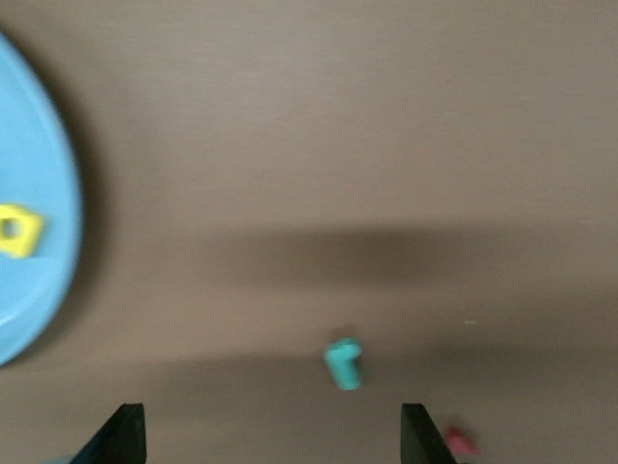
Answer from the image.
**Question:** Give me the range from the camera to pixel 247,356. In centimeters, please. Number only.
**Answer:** 23

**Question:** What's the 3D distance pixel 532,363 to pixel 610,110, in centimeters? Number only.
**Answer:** 13

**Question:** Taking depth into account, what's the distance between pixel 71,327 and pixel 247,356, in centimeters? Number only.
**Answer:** 10

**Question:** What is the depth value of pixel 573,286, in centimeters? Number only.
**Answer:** 22

